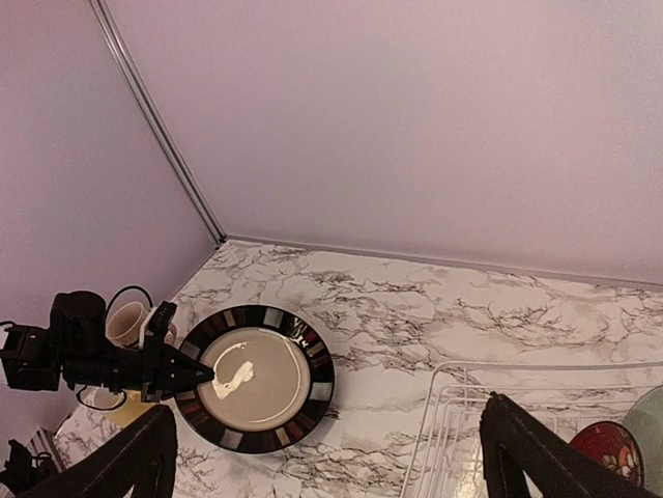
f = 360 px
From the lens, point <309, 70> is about 52.4 cm away.
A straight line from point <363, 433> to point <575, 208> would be 43.8 cm long.
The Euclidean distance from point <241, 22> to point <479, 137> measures 43.0 cm.
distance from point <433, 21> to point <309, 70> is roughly 21.8 cm
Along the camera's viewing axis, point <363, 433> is 42.6 cm out.
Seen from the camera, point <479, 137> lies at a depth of 45.5 cm.
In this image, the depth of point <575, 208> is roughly 43.2 cm.
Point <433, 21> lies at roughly 37.9 cm from the camera.
